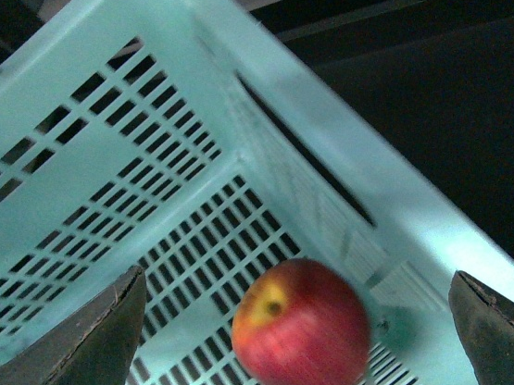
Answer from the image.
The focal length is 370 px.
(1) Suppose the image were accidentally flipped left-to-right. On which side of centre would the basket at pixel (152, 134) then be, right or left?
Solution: Right
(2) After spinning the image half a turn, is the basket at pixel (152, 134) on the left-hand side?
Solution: No
